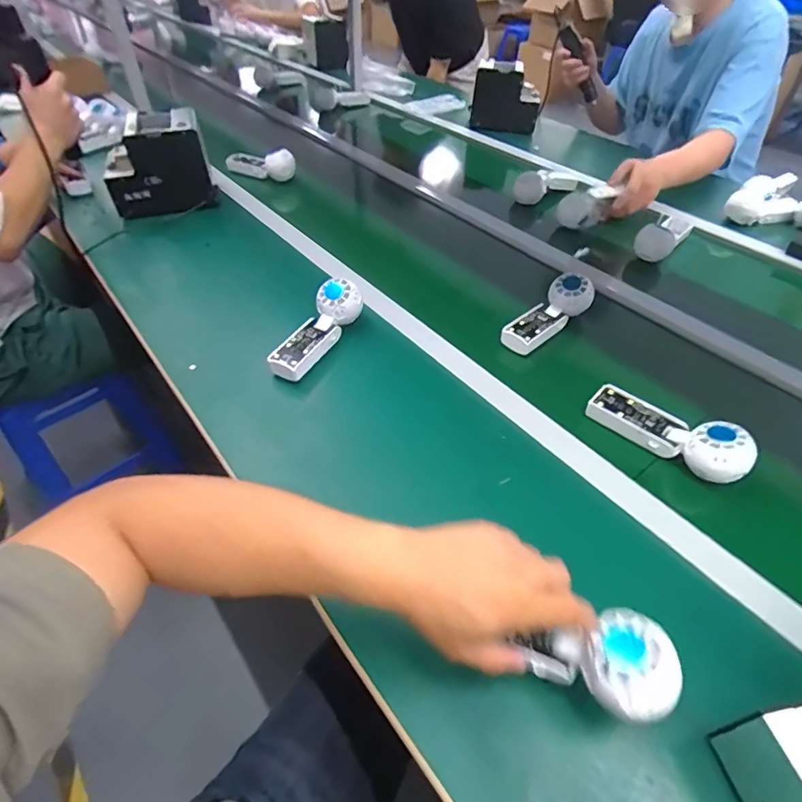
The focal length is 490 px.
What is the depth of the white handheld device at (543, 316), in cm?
70.4
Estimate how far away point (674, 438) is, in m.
0.526
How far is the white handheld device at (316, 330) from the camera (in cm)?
65.7
